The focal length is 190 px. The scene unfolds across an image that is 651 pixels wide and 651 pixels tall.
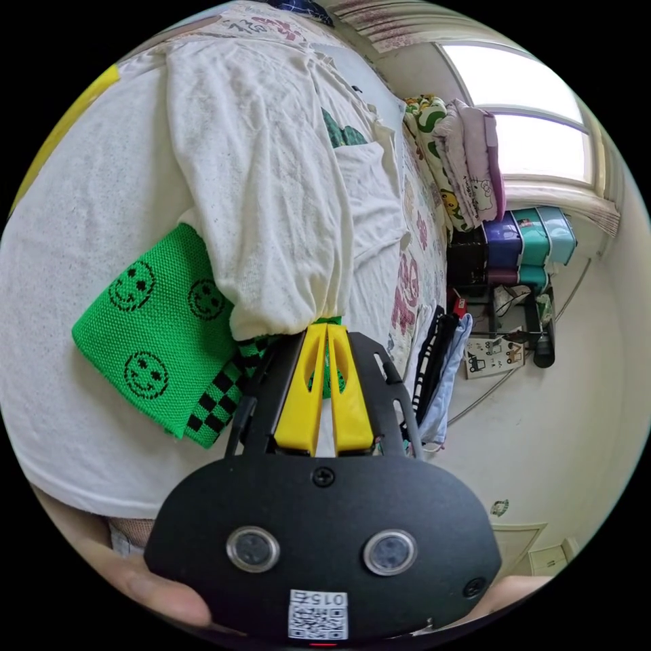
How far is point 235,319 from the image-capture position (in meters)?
0.120

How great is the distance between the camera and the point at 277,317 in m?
0.133
